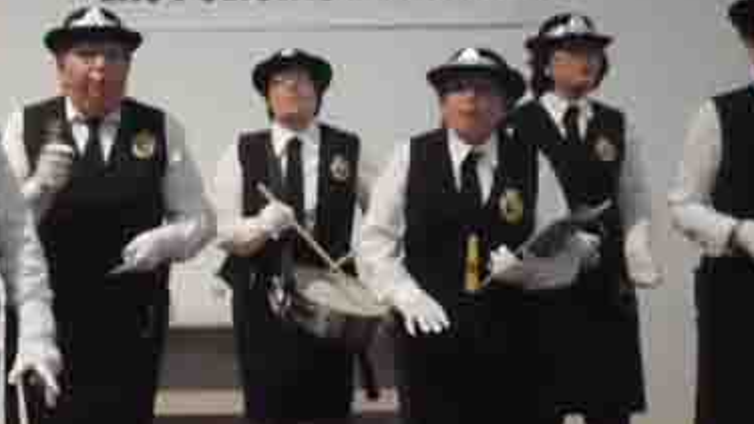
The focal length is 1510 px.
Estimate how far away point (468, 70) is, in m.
3.910
